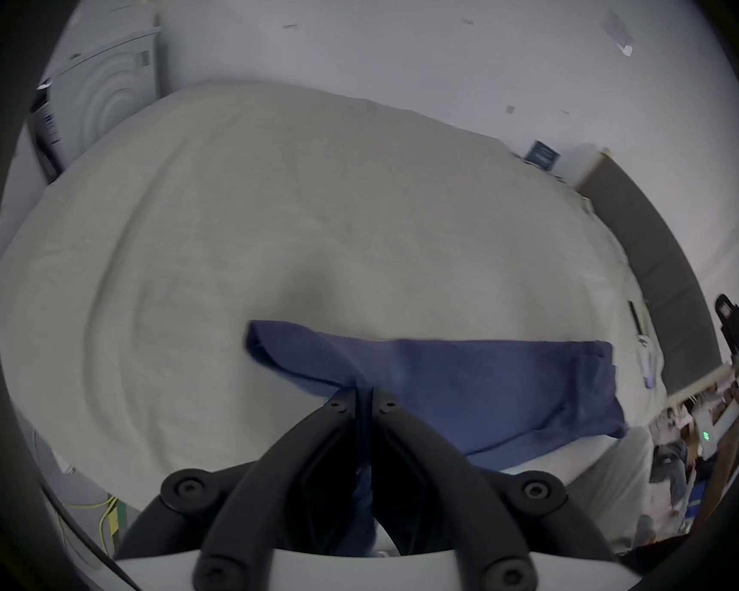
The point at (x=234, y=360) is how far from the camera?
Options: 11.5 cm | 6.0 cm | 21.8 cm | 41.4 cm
21.8 cm
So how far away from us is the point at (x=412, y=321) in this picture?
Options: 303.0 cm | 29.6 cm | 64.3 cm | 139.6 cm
29.6 cm
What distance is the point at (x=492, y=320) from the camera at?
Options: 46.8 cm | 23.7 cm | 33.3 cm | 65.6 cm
33.3 cm
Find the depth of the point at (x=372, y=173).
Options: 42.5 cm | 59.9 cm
42.5 cm
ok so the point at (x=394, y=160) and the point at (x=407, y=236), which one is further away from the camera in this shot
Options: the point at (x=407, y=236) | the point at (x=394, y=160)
the point at (x=394, y=160)
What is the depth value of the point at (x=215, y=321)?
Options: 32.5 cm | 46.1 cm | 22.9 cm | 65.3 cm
22.9 cm
